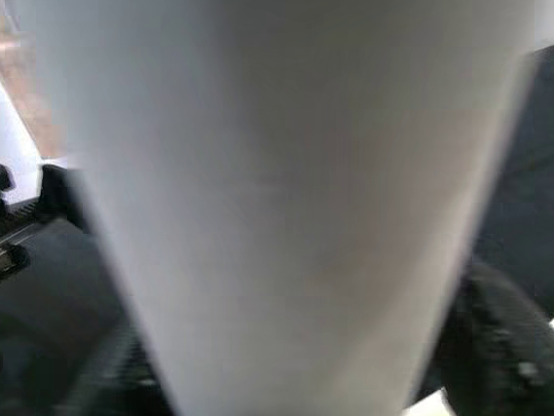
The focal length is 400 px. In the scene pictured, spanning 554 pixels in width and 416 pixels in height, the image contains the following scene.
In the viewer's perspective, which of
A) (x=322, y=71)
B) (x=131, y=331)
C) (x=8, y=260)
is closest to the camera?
(x=322, y=71)

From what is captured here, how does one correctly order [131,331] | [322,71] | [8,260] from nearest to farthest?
1. [322,71]
2. [131,331]
3. [8,260]

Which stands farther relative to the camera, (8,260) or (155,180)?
(8,260)

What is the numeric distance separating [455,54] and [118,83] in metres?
0.039

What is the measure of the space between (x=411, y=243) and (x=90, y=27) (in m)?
0.049

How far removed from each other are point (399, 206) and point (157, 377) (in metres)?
0.047

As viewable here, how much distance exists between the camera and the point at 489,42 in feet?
0.150

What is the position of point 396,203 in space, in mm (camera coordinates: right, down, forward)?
(16, -1, 53)

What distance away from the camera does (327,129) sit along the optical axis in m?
0.047

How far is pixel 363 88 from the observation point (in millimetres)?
45

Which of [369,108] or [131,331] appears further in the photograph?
[131,331]

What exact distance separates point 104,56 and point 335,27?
26 mm

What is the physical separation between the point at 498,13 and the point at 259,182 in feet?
0.112

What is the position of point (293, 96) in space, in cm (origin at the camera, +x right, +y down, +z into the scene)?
(0.2, -1.3, 4.5)

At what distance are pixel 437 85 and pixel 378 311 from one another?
0.034 m

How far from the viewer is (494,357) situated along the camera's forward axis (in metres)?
0.062

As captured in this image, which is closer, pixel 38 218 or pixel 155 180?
pixel 155 180

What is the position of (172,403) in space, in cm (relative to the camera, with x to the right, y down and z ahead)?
(-1.7, 3.3, 6.5)

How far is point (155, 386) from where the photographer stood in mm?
61

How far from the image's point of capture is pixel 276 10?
41 mm

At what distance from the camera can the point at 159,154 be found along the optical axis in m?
0.049

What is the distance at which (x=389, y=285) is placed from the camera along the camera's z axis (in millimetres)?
60

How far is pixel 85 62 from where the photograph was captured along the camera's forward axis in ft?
0.150
